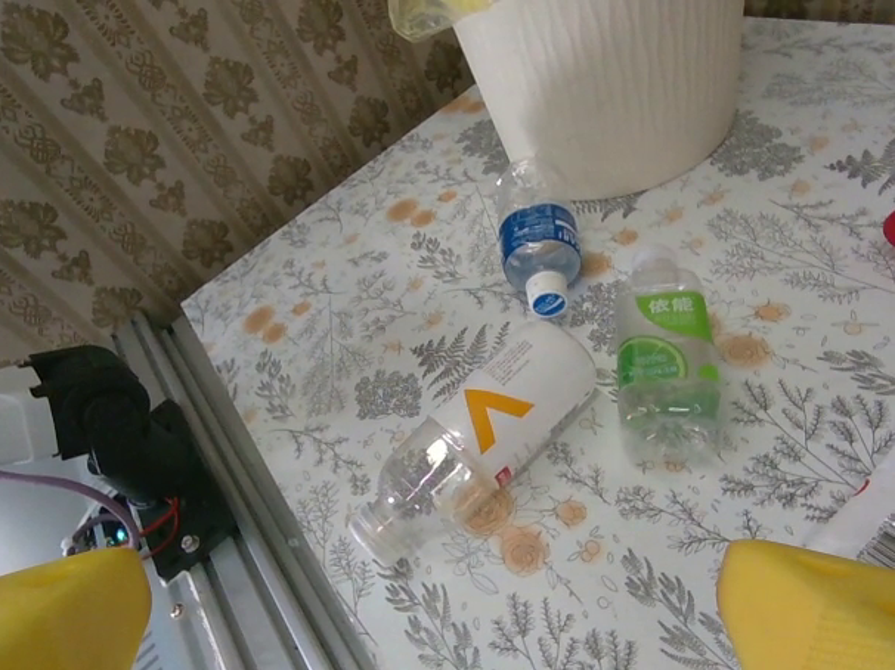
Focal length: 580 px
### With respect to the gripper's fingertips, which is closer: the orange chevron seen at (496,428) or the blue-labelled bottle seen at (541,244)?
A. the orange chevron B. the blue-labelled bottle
A

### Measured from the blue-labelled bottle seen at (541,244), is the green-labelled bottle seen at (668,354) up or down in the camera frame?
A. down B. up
A

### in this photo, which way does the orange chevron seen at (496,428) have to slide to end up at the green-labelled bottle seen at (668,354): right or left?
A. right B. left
A

